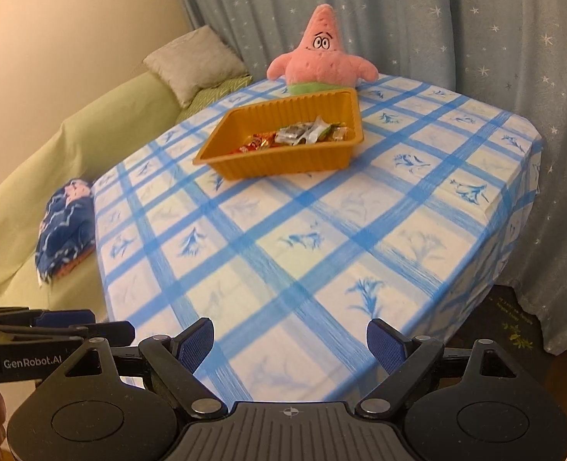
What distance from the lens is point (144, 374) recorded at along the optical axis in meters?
0.078

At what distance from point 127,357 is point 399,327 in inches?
9.68

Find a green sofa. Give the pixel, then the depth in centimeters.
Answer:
(79, 148), 119.7 centimeters

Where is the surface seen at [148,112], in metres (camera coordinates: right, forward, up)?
(-0.735, 1.360, 0.657)

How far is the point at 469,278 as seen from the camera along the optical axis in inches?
12.53

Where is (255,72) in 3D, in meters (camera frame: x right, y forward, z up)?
(-0.152, 1.391, 0.855)

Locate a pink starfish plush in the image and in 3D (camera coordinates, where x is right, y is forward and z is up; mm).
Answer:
[322,60], at (81, 544, 371)

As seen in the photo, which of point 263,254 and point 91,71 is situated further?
point 91,71

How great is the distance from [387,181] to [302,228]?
0.149 meters

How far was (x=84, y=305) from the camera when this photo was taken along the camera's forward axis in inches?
41.16

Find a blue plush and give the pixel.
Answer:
(65,226)

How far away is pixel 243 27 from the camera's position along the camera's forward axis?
1.192 m

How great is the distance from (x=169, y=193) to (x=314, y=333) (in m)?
0.405

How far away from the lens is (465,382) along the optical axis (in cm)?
5.6

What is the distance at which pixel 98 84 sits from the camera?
1.260 meters

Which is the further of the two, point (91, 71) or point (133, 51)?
point (133, 51)

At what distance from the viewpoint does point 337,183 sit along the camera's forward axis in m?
0.430

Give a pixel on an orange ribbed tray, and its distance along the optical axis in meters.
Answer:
(291, 162), 0.446 meters

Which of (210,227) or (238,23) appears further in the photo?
(238,23)

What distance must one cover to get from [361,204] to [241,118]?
0.349 metres

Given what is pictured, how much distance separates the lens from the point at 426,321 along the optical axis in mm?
265
